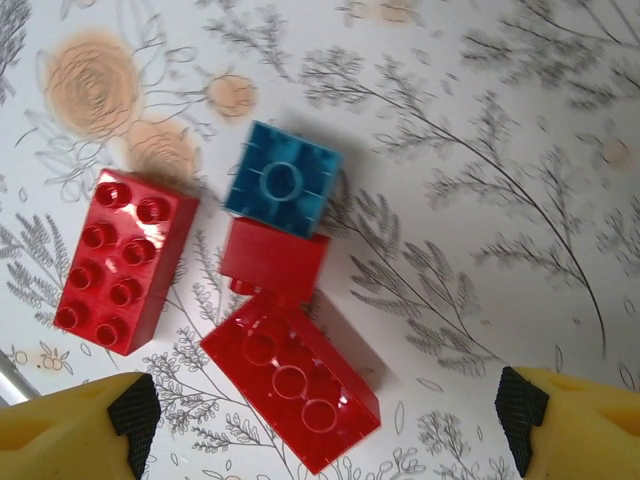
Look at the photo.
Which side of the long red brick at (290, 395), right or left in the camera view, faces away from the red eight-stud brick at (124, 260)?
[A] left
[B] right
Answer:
[B]
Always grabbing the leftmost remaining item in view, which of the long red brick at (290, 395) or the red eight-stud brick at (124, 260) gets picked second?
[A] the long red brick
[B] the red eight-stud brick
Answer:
[A]
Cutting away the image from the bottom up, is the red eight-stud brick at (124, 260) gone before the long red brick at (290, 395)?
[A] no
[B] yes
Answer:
[A]
